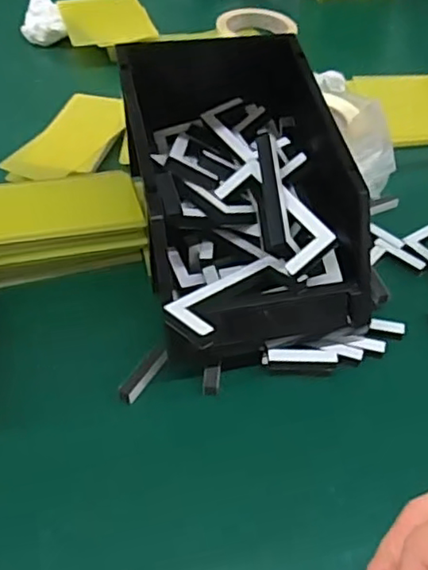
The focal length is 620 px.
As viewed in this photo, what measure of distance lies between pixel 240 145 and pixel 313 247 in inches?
5.25

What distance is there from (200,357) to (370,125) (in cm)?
30.8

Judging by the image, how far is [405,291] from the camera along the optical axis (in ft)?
1.71

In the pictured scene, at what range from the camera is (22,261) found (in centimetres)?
52.5

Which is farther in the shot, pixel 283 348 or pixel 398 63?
pixel 398 63

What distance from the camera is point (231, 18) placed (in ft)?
2.81

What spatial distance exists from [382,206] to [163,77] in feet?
0.81

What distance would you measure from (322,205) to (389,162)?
0.16 metres

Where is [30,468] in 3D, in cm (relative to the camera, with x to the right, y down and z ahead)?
(-12.0, 12.1, 41.4)

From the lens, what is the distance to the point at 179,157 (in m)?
0.48

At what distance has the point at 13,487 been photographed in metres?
0.40

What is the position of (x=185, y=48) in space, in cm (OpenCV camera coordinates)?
(-2.6, -21.6, 57.4)

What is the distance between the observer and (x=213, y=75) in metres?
0.57

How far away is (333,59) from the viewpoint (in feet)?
3.39

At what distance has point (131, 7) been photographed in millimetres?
886

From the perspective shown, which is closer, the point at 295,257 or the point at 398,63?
the point at 295,257

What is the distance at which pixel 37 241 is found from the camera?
527mm

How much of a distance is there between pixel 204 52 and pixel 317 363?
30.7 cm

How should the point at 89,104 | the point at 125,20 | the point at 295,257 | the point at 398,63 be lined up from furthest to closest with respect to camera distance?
the point at 398,63 > the point at 125,20 > the point at 89,104 > the point at 295,257

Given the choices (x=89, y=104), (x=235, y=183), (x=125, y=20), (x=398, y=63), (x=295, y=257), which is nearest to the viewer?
(x=295, y=257)

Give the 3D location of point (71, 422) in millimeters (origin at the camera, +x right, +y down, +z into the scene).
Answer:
(-98, 96, 438)

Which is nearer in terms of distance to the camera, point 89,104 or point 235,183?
point 235,183

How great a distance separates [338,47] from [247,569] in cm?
89.5
